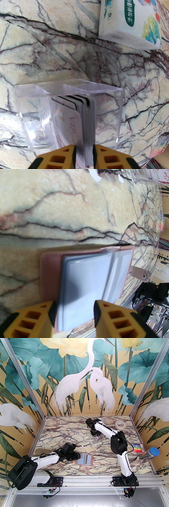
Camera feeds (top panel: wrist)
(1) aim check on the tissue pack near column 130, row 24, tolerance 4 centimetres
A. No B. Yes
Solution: A
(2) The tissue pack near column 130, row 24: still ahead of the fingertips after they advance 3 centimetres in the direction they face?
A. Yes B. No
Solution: A
